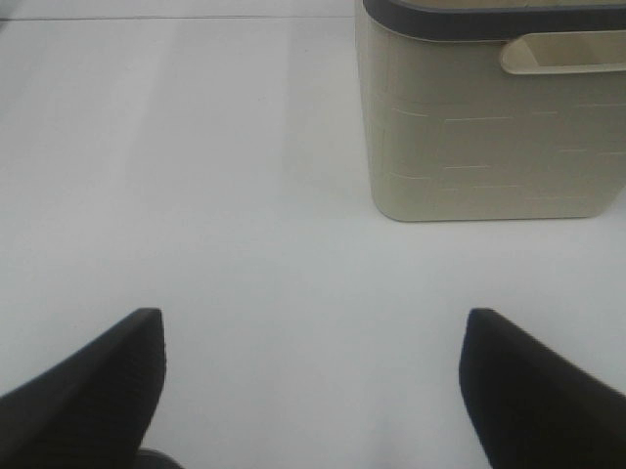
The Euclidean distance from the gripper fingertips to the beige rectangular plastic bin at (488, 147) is 254 mm.
